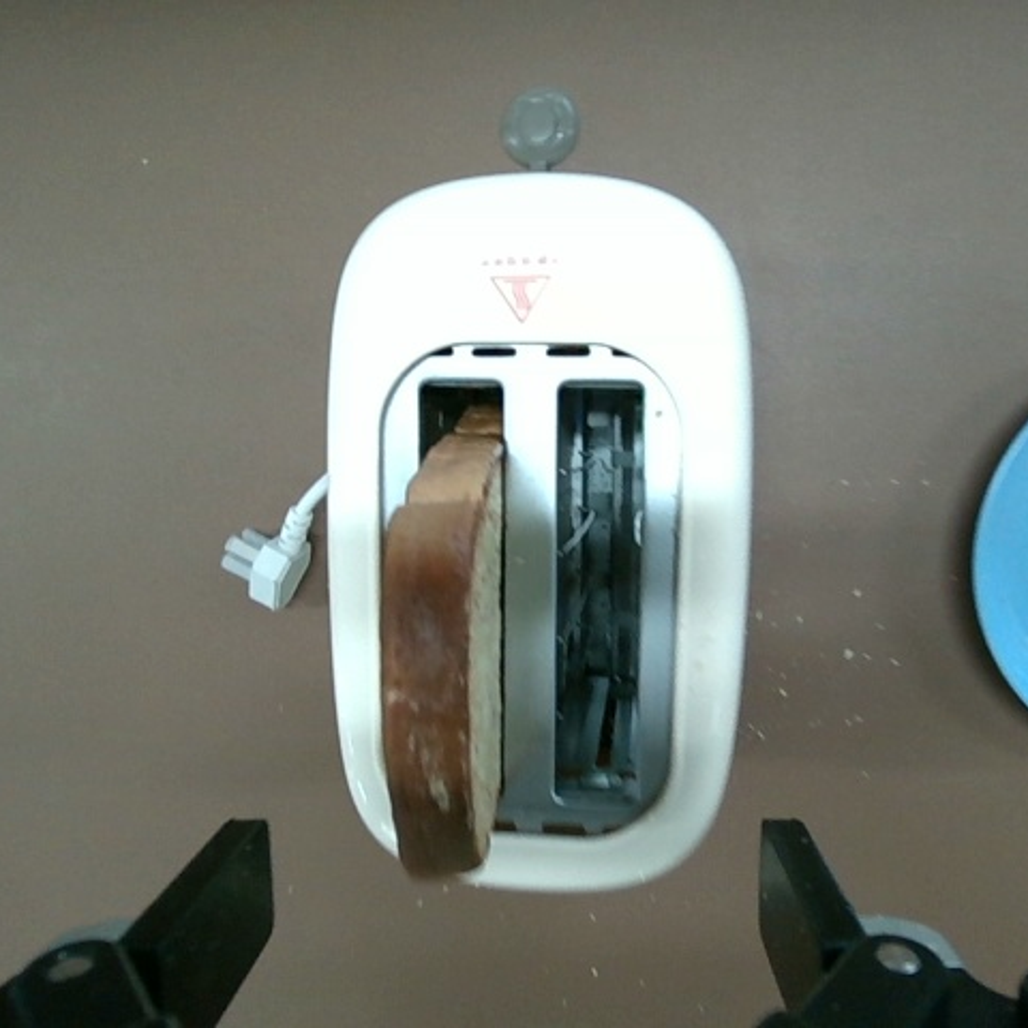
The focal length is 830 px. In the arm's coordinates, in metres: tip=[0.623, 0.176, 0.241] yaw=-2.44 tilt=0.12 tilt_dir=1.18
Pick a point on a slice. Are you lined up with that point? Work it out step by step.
Slice: pixel (442, 547)
Spot straight below the gripper: (573, 673)
Gap right in the image ≈ -0.021 m
Gap up in the image ≈ 0.054 m
Image right, in the arm's axes = (cos(yaw), sin(yaw)) = (cos(-2.44), sin(-2.44)) = (-0.764, -0.645)
Image up, in the arm's axes = (-sin(yaw), cos(yaw)) = (0.645, -0.764)
Move = gap right × image right + gap up × image up = -0.021 × (-0.764, -0.645) + 0.054 × (0.645, -0.764) = (0.051, -0.028) m
New position = tip + move = (0.623, 0.176) + (0.051, -0.028) = (0.674, 0.148) m
Distance to move = √(0.051² + (-0.028)²) = 0.058 m
Lined up (within 0.02 m)? 0.058 ≥ 0.02, so no
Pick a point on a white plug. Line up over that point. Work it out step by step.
White plug: pixel (275, 562)
Spot straight below the gripper: (573, 673)
Gap right in the image ≈ -0.157 m
Gap up in the image ≈ 0.013 m
Image right, in the arm's axes = (cos(yaw), sin(yaw)) = (cos(-2.44), sin(-2.44)) = (-0.764, -0.645)
Image up, in the arm's axes = (-sin(yaw), cos(yaw)) = (0.645, -0.764)
Move = gap right × image right + gap up × image up = -0.157 × (-0.764, -0.645) + 0.013 × (0.645, -0.764) = (0.128, 0.091) m
New position = tip + move = (0.623, 0.176) + (0.128, 0.091) = (0.751, 0.267) m
Distance to move = √(0.128² + 0.091²) = 0.157 m
Lined up before moving (within 0.02 m)? 0.157 ≥ 0.02, so no
